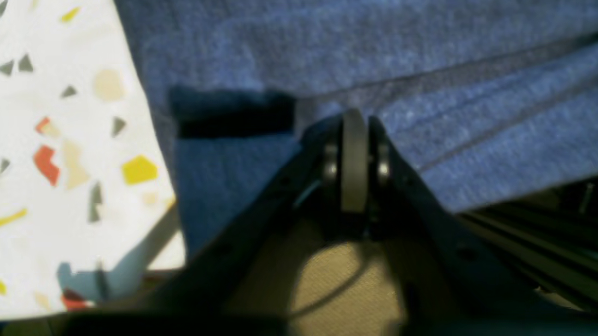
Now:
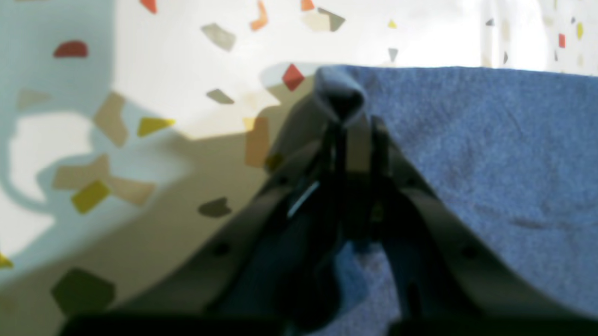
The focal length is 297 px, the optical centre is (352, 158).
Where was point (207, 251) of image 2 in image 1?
on the gripper
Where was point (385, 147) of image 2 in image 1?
on the gripper
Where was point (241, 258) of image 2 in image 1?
on the gripper
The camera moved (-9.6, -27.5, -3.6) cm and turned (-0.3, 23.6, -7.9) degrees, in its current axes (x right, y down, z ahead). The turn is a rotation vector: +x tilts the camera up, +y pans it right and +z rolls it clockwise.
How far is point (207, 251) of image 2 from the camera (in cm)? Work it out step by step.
In image 1: it moves with the camera, so can't triangulate
Estimated depth ≈ 6.3 cm
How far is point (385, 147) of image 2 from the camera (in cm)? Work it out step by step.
In image 1: it moves with the camera, so can't triangulate
Estimated depth ≈ 9.9 cm
